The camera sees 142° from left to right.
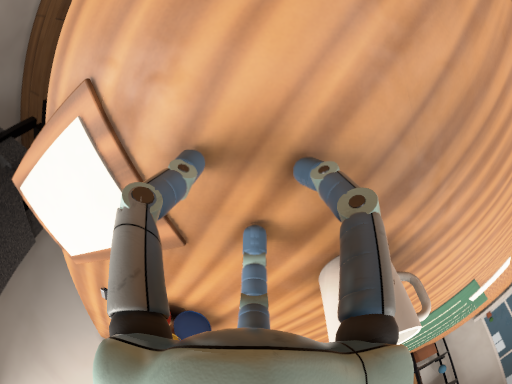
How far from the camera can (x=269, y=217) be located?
0.16 meters

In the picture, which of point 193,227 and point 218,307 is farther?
point 218,307

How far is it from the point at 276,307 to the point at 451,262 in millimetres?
305

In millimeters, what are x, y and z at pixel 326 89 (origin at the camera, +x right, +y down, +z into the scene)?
(42, -61, 108)

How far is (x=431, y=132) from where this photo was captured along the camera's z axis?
0.382 feet

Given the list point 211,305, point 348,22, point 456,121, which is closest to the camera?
point 348,22

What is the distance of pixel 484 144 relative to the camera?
0.11m

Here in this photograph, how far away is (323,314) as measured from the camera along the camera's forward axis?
27.3 centimetres

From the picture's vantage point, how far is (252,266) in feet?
0.45

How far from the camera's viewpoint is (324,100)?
112 millimetres

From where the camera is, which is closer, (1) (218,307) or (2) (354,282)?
(2) (354,282)

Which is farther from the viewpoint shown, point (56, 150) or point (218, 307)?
point (218, 307)

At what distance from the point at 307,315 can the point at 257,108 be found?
11.60 inches

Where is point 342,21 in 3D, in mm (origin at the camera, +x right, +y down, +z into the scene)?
(50, -98, 83)

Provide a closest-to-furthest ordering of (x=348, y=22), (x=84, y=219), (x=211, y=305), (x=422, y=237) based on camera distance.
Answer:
(x=348, y=22)
(x=84, y=219)
(x=422, y=237)
(x=211, y=305)

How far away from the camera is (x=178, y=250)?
0.19m

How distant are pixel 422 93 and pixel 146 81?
0.610 ft

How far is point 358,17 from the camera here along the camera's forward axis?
0.08 meters

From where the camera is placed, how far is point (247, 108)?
11.6cm

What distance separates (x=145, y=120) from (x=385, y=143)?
0.17 m

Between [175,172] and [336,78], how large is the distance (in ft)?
0.34

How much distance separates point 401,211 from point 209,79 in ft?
0.62

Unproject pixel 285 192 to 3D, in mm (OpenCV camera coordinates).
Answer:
(21, 0, 148)
